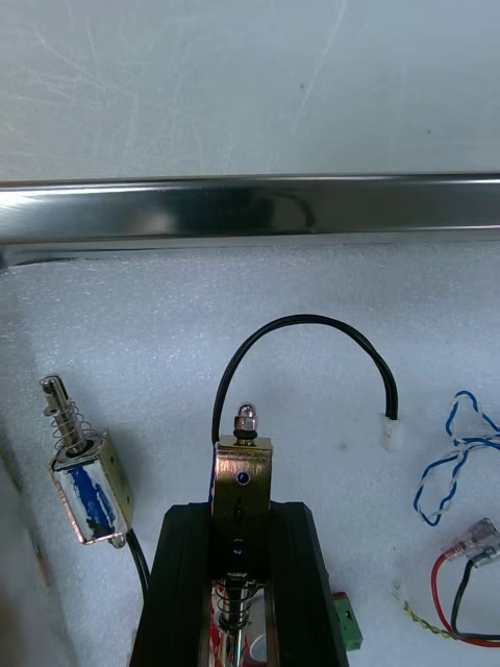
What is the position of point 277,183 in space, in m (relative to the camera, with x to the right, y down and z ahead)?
(0.008, -0.028, 0.083)

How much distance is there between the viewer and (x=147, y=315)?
0.12 meters

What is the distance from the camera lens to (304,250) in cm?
11.7

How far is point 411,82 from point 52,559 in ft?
0.62

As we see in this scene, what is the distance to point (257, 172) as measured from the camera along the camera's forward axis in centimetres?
11.0

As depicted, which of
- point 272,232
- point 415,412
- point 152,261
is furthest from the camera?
point 415,412

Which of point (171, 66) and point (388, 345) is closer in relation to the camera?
point (171, 66)

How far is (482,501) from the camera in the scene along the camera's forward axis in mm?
155

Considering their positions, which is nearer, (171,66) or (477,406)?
(171,66)

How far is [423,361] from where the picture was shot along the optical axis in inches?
5.19

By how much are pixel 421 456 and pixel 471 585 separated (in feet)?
0.25

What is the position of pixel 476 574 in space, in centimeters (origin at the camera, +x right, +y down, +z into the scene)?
(9.9, 10.5, 16.8)

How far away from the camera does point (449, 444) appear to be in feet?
0.47

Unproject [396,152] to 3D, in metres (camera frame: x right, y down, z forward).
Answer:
(0.042, -0.046, 0.110)

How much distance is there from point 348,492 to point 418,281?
79 millimetres

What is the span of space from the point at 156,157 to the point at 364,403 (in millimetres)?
98

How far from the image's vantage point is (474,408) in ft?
0.46

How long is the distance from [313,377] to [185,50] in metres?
0.10

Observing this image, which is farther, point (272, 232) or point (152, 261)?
point (152, 261)

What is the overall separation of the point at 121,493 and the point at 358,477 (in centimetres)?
8.2

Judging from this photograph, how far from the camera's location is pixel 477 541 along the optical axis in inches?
6.13

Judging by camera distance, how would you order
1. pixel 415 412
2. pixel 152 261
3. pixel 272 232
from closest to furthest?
pixel 272 232 < pixel 152 261 < pixel 415 412

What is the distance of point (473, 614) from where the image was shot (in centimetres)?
17.7
